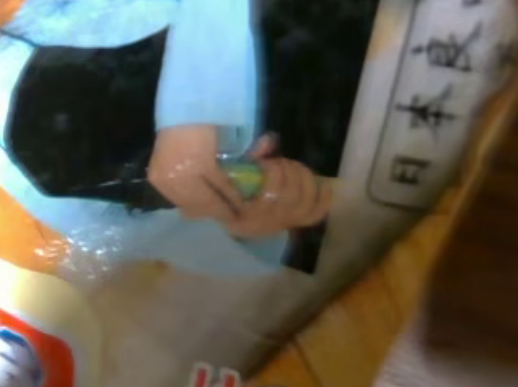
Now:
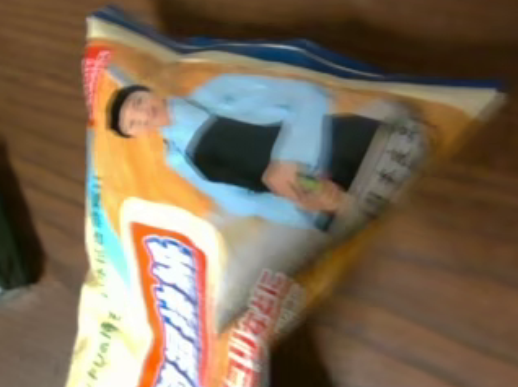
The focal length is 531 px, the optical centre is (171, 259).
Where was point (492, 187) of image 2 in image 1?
out of view
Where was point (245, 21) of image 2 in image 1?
out of view
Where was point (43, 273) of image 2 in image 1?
out of view
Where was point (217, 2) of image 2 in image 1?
out of view
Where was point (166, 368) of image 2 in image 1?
out of view
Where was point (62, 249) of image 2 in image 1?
out of view
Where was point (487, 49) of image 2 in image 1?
out of view
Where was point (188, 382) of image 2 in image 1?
out of view
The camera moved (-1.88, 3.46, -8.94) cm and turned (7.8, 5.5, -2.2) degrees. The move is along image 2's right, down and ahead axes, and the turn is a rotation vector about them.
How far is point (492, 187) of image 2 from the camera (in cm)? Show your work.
Match in image 1: out of view, so can't triangulate
Depth by eye ≈ 17.9 cm
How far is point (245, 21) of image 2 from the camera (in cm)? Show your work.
Match in image 1: out of view, so can't triangulate
Depth by eye ≈ 20.6 cm
